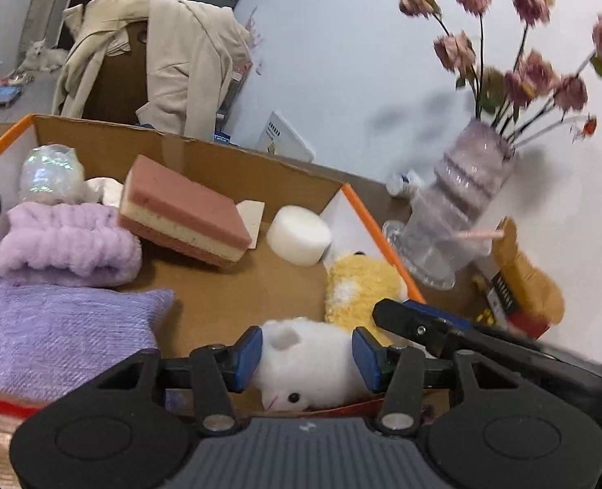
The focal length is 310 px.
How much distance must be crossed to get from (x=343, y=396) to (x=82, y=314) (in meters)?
0.14

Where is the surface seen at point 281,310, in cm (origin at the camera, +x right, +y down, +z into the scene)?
(-1.6, 5.3, 24.2)

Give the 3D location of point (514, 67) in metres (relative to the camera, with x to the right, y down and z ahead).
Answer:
(0.348, -0.300, 0.348)

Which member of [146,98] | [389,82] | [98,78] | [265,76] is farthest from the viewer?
[265,76]

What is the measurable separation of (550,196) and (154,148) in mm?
644

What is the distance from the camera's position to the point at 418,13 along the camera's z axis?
1.417ft

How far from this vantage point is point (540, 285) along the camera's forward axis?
406mm

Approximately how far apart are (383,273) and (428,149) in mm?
597

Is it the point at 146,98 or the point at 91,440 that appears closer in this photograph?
the point at 91,440

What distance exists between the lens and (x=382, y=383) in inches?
3.70

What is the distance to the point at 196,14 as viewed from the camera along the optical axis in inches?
24.87

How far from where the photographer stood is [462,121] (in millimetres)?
605

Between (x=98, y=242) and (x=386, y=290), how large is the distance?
0.624 ft

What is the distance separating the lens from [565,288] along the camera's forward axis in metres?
0.41

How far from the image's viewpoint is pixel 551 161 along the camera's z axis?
43.5 centimetres

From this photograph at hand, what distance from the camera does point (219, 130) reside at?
69.32 inches

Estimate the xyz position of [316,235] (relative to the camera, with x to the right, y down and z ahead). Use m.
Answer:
(0.015, -0.008, 0.291)

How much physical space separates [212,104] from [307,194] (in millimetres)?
640

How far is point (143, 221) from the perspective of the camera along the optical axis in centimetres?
17.9

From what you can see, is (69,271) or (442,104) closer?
(69,271)

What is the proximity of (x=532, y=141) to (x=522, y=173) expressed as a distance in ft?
0.25

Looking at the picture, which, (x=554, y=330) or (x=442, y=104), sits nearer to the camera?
(x=554, y=330)

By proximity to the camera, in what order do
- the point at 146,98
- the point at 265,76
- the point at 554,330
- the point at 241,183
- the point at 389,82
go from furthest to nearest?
the point at 265,76 > the point at 389,82 > the point at 146,98 > the point at 554,330 > the point at 241,183
